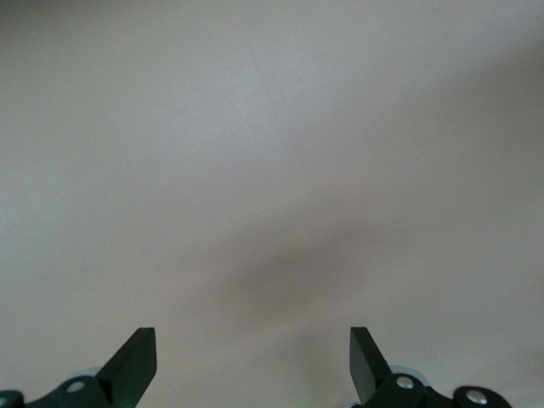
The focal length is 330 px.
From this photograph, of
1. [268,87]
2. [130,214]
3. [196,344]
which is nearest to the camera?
[268,87]

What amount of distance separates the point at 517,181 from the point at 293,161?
0.387 metres

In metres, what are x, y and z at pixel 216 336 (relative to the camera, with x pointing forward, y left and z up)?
(0.614, 0.109, -0.240)

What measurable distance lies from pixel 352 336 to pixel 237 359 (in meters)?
0.528

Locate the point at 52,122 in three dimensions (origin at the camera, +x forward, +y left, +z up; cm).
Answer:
(54.1, 36.9, 14.1)

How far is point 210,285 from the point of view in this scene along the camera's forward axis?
1.953 feet

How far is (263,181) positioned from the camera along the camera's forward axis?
0.561m

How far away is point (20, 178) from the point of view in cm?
55.8

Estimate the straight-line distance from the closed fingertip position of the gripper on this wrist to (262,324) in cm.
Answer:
47.2

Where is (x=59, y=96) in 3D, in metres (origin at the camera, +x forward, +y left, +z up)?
(0.534, 0.352, 0.182)

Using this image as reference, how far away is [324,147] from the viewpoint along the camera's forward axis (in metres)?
0.551

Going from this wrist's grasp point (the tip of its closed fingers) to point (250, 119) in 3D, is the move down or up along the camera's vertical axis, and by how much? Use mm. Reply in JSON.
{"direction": "up", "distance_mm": 207}

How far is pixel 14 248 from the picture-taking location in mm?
581

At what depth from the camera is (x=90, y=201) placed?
56.7cm

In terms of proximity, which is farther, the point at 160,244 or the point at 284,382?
the point at 284,382

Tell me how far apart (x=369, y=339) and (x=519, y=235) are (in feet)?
1.942

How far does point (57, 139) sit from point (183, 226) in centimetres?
25.3

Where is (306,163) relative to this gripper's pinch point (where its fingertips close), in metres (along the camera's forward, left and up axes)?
(0.391, -0.064, 0.136)

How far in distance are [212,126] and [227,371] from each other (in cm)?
45.8

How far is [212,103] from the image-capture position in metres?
0.537

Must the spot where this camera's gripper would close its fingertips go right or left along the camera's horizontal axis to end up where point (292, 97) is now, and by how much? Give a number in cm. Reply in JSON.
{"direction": "right", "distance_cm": 4.0}

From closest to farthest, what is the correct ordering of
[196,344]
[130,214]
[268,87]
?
[268,87] < [130,214] < [196,344]

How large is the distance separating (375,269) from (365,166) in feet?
0.609

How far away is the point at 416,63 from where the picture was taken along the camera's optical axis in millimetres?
526

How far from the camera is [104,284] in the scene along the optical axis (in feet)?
1.951

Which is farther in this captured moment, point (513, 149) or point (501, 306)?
point (501, 306)

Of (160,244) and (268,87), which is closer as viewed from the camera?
(268,87)
